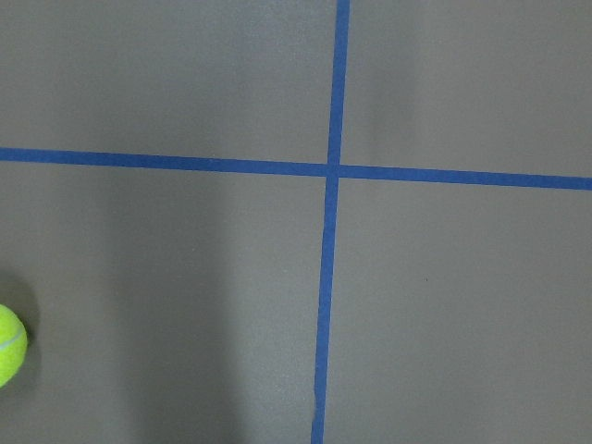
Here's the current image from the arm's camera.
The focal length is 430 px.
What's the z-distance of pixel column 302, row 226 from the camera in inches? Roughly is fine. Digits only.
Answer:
13
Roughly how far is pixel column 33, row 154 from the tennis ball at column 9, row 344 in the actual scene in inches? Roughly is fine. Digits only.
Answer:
6
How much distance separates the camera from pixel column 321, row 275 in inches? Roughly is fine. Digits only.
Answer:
14
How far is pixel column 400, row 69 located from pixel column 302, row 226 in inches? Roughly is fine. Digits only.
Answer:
6
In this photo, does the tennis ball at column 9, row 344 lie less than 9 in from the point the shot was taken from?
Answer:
no
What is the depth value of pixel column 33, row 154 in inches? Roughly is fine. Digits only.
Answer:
13
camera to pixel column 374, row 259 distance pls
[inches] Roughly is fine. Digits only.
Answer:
14
